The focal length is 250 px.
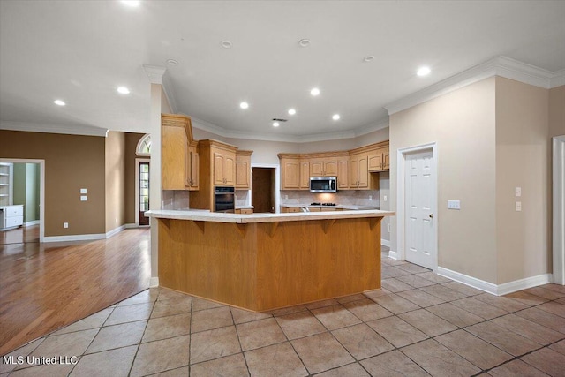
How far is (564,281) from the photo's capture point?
338 centimetres

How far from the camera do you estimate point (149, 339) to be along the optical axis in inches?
86.0

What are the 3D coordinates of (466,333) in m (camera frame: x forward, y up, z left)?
(2.27, -1.32, -1.68)

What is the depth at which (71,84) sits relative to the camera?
3.89 metres

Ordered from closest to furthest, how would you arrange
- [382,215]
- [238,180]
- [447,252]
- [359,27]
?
[359,27]
[382,215]
[447,252]
[238,180]

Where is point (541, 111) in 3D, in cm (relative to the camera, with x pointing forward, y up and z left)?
(342, 106, -357)

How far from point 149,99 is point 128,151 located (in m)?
5.08

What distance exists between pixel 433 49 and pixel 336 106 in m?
2.09

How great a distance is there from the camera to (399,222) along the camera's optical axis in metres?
4.52

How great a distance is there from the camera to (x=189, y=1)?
2119 mm

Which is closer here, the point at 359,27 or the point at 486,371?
the point at 486,371

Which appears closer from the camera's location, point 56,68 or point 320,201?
point 56,68

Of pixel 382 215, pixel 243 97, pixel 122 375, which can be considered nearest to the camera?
pixel 122 375

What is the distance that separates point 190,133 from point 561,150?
17.8 feet

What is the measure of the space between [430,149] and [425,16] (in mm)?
2223

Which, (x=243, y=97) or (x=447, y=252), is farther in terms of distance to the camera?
(x=243, y=97)

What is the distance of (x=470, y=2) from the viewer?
2137 millimetres

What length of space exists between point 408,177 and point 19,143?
878 centimetres

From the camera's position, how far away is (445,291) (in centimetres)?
319

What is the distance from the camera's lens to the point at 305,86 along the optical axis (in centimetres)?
389

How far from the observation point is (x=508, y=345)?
2096 millimetres

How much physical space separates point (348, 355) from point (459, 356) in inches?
34.5

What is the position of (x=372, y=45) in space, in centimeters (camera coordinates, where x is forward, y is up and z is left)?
(277, 160, -100)
